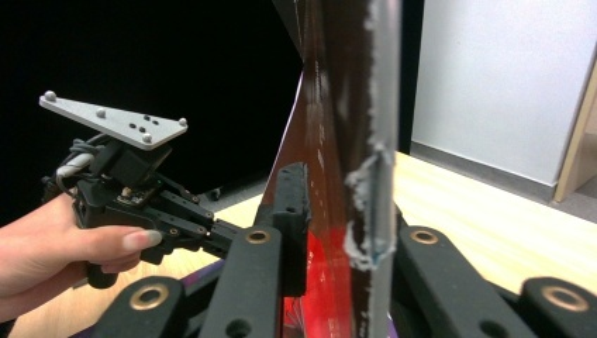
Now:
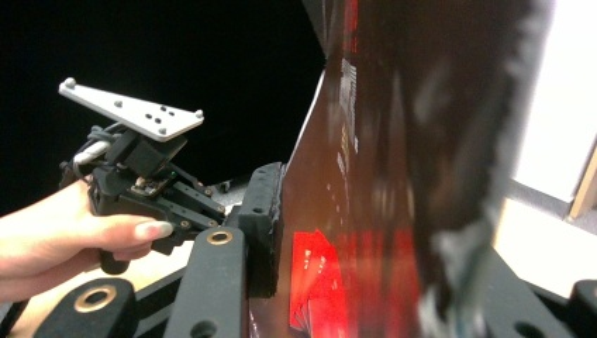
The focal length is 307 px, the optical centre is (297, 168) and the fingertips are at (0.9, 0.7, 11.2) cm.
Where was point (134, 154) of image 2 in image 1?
[119, 164]
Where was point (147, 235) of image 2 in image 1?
[136, 245]
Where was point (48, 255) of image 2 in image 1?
[33, 272]
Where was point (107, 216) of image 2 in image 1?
[94, 228]
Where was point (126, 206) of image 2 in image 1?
[112, 217]
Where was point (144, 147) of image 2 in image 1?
[129, 156]
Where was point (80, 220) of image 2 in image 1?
[66, 233]
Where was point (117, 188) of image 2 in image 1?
[103, 199]
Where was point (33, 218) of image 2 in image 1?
[15, 235]
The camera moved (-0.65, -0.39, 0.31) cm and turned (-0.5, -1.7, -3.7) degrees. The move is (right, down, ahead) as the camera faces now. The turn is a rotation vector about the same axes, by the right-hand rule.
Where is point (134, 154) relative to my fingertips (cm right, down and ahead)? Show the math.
In image 1: (119, 164)
Lens distortion: small
Corrected for the turn = (119, 164) rotated by (0.5, 1.7, 3.7) degrees = (132, 150)
Shift in y = 150 - 154 = -4 px, too small to triangulate
Depth by eye ~ 22.2 cm
Right of the camera = (x - centre x) * depth / focal length = (134 - 297) * 22.2 / 307 = -11.8 cm
Down from the camera = (y - centre y) * depth / focal length = (154 - 168) * 22.2 / 307 = -1.0 cm
Offset = (right, down, depth) - fingertips = (-11.8, -1.0, 22.2) - (0.9, 0.7, 11.2) = (-12.7, -1.7, 11.0) cm
Between the fingers? no
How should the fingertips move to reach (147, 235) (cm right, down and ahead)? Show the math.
In image 1: (136, 245)
Lens distortion: small
Corrected for the turn = (136, 245) rotated by (0.5, 1.7, 3.7) degrees = (143, 231)
Shift in x = 143 - 147 = -4 px, too small to triangulate
Depth by eye ~ 21.9 cm
Right of the camera = (x - centre x) * depth / focal length = (147 - 297) * 21.9 / 307 = -10.7 cm
Down from the camera = (y - centre y) * depth / focal length = (235 - 168) * 21.9 / 307 = 4.8 cm
Offset = (right, down, depth) - fingertips = (-10.7, 4.8, 21.9) - (0.9, 0.7, 11.2) = (-11.6, 4.1, 10.7) cm
Between the fingers? no
